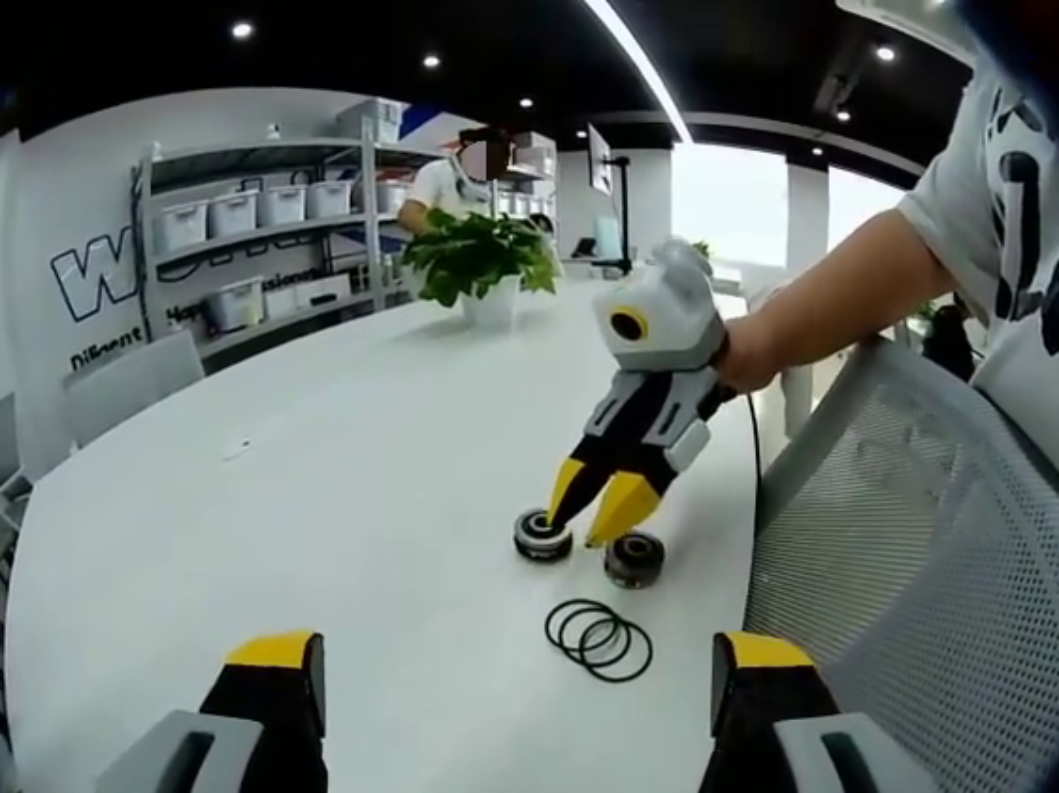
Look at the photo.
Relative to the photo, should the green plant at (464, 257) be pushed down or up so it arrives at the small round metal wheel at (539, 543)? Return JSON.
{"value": "down"}
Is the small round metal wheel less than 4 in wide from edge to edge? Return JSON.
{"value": true}
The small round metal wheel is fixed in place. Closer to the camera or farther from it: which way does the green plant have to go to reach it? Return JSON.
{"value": "closer"}
